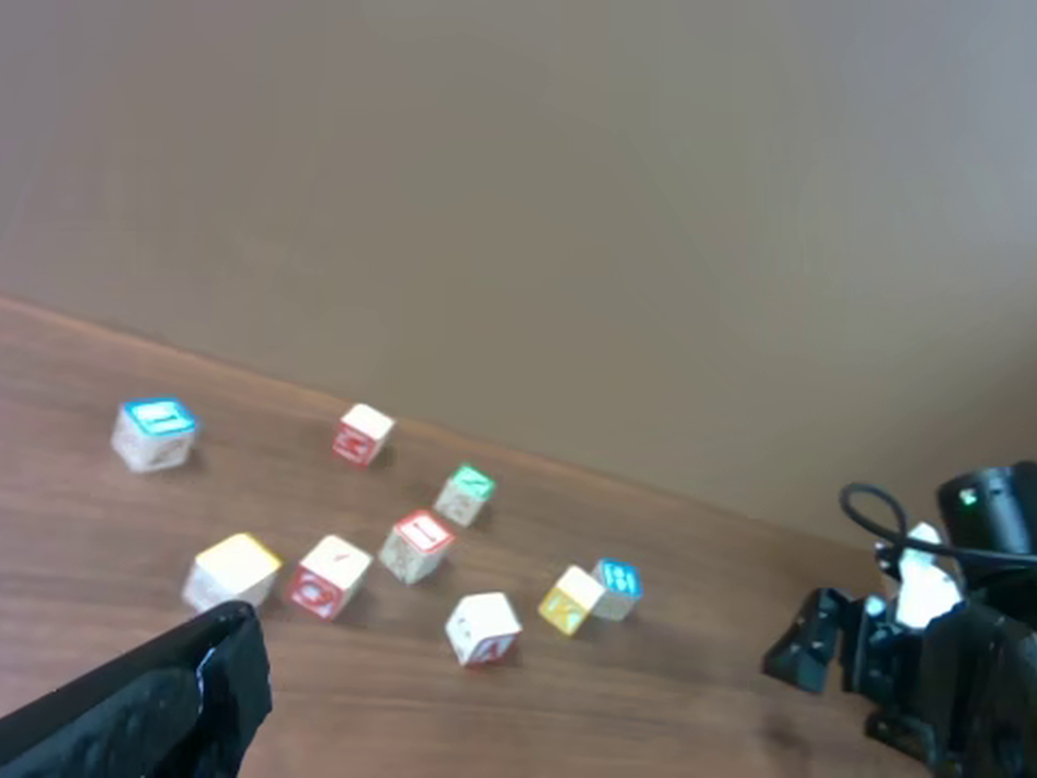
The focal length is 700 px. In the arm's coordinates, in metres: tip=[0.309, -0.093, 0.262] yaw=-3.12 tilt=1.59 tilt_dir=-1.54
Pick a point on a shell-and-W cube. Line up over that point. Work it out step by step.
Shell-and-W cube: at (156, 424)
Where the gripper would land: below the picture
Offset right in the picture ~ -0.177 m
Offset up in the picture ~ 0.299 m
Picture right, in the arm's axes = (cos(yaw), sin(yaw)) = (cos(-3.12), sin(-3.12)) = (-1.000, -0.022)
Picture up, in the arm's axes = (-sin(yaw), cos(yaw)) = (0.022, -1.000)
Move = offset right * picture right + offset up * picture up = -0.177 * (-1.000, -0.022) + 0.299 * (0.022, -1.000) = (0.184, -0.295) m
Target = tip + move = (0.309, -0.093) + (0.184, -0.295) = (0.493, -0.388) m
Length of the move = sqrt(0.184**2 + (-0.295)**2) = 0.348 m
Lined up before the move (within 0.02 m)? 0.348 >= 0.02, so no
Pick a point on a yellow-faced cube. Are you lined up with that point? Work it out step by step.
Yellow-faced cube: at (573, 597)
Where the gripper would land: below the picture
Offset right in the picture ~ 0.109 m
Offset up in the picture ~ 0.311 m
Picture right, in the arm's axes = (cos(yaw), sin(yaw)) = (cos(-3.12), sin(-3.12)) = (-1.000, -0.022)
Picture up, in the arm's axes = (-sin(yaw), cos(yaw)) = (0.022, -1.000)
Move = offset right * picture right + offset up * picture up = 0.109 * (-1.000, -0.022) + 0.311 * (0.022, -1.000) = (-0.102, -0.313) m
Target = tip + move = (0.309, -0.093) + (-0.102, -0.313) = (0.207, -0.406) m
Length of the move = sqrt((-0.102)**2 + (-0.313)**2) = 0.329 m
Lined up (within 0.02 m)? 0.329 >= 0.02, so no
